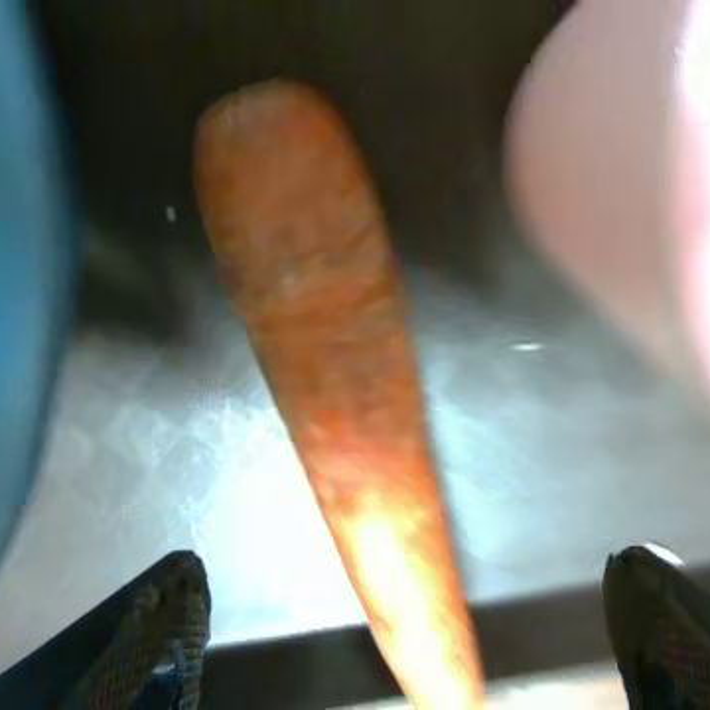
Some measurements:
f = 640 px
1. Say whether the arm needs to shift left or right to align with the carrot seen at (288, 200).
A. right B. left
B
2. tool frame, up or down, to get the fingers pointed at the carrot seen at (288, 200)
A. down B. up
B
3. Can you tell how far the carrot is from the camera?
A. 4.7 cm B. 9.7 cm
B
